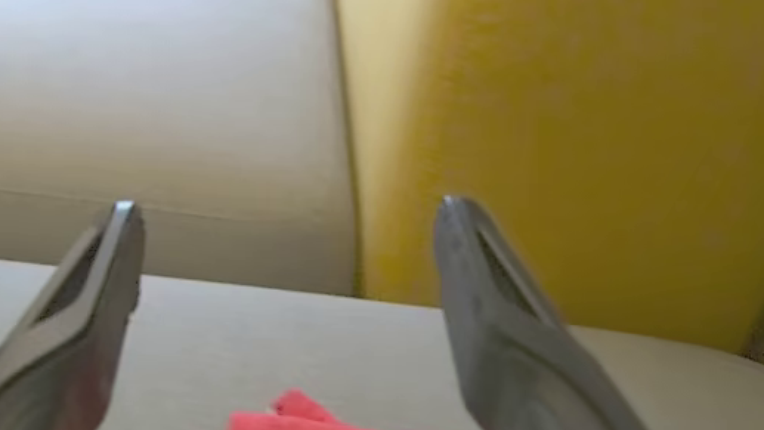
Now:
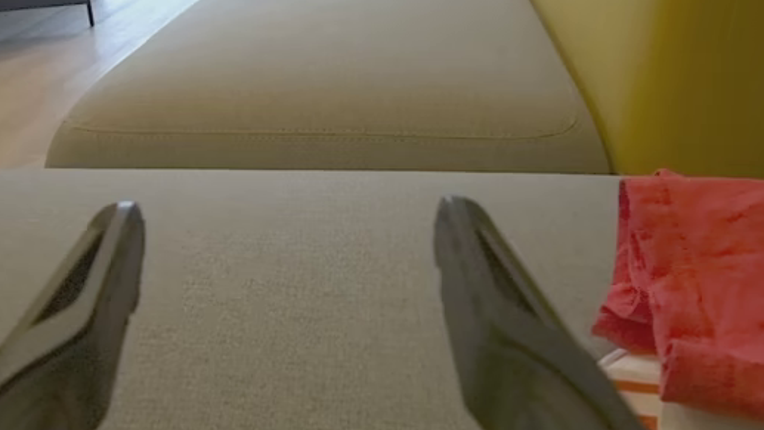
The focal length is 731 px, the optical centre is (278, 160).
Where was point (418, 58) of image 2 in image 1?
[178, 106]
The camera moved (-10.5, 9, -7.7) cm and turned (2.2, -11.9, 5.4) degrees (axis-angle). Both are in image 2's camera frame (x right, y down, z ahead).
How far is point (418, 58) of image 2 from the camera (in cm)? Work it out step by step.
In image 1: (178, 106)
Lens distortion: small
Corrected for the turn = (178, 106) rotated by (-2.2, 11.9, -5.4) degrees = (327, 137)
Parallax in x = 327 - 418 = -91 px
Pixels from centre = 327 - 278 = 49 px
Depth = (focal length * move right - pixels from centre * move ahead) / parallax = (731 * (-10.5) - 49 * (-7.7)) / (-91) = (-7675.5 - (-377.3)) / (-91) = -7298.2 / (-91) = 80.2 cm
